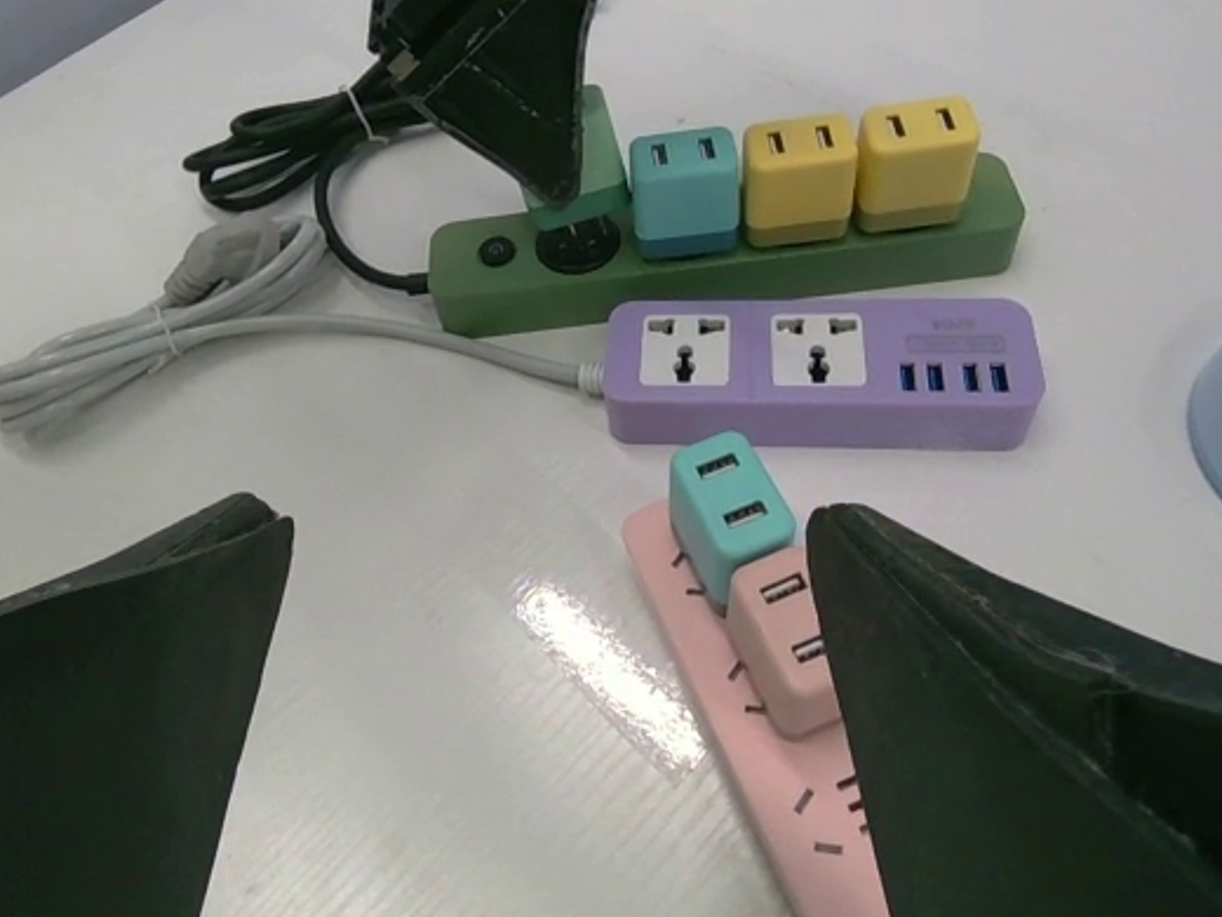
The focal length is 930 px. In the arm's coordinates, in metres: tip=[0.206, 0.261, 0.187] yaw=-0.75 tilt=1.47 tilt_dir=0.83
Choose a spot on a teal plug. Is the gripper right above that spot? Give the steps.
Teal plug: at (732, 518)
Going straight down, the gripper lands at: (641, 777)
Gap right in the picture ≈ 0.035 m
Gap up in the picture ≈ 0.055 m
Picture right, in the arm's axes = (cos(yaw), sin(yaw)) = (cos(-0.75), sin(-0.75)) = (0.732, -0.682)
Picture up, in the arm's axes = (-sin(yaw), cos(yaw)) = (0.682, 0.732)
Move = gap right * picture right + gap up * picture up = 0.035 * (0.732, -0.682) + 0.055 * (0.682, 0.732) = (0.063, 0.016) m
Target = tip + move = (0.206, 0.261) + (0.063, 0.016) = (0.269, 0.277) m
Distance to move = sqrt(0.063^2 + 0.016^2) = 0.065 m
Lined up (within 0.02 m)? 0.065 >= 0.02, so no
